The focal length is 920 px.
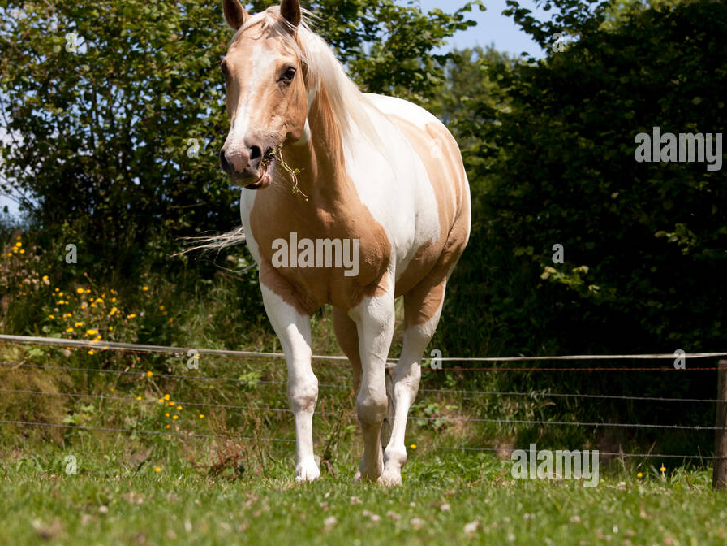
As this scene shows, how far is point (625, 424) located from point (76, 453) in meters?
6.42

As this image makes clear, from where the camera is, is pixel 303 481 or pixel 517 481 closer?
pixel 303 481

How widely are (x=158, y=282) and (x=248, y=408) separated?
105 inches

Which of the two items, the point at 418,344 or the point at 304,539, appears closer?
the point at 304,539

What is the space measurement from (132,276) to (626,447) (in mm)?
6918

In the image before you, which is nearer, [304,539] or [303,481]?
[304,539]

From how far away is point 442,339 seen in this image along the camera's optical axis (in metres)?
12.9

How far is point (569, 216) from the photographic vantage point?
1172 centimetres

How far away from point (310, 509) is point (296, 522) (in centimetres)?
42

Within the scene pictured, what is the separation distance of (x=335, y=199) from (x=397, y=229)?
0.61m

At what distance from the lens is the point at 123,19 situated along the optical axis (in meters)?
11.6

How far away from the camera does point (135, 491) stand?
513 cm

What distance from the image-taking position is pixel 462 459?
33.3ft

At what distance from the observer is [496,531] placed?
4032 millimetres

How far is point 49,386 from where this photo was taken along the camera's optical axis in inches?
432

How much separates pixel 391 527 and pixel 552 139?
8505 mm

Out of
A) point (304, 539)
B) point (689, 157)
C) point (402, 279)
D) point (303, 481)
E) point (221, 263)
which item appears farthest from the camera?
point (221, 263)

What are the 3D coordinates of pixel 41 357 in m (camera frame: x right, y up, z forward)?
(-4.03, -1.05, 11.30)

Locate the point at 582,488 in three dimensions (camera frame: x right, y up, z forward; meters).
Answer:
(1.51, -1.49, 6.39)

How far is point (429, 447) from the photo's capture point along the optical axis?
1137 cm

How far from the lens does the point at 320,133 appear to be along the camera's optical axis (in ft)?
19.0

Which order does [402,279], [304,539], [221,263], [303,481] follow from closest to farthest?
1. [304,539]
2. [303,481]
3. [402,279]
4. [221,263]

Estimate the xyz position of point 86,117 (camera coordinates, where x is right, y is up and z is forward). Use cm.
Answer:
(-375, 210, 1231)
